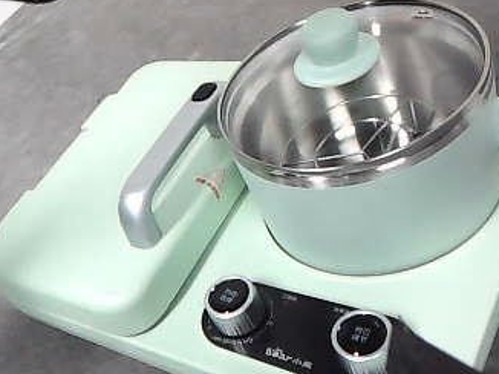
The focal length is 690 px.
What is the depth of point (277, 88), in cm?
45.2
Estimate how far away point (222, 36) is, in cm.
79.2
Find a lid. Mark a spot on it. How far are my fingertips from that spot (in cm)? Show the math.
Where the fingertips would meet: at (160, 353), depth ≈ 12.3 cm
Lid: at (358, 91), depth ≈ 41.0 cm
Forward = object depth − fingertip depth = 41.0 − 12.3 = 28.7 cm
Right of the fingertips ≈ 12.0 cm
Down from the fingertips ≈ -8.7 cm
Distance = √(forward² + right² + down²) = √(28.7² + 12.0² + (-8.7)²) = 32.3 cm
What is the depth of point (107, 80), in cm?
82.8
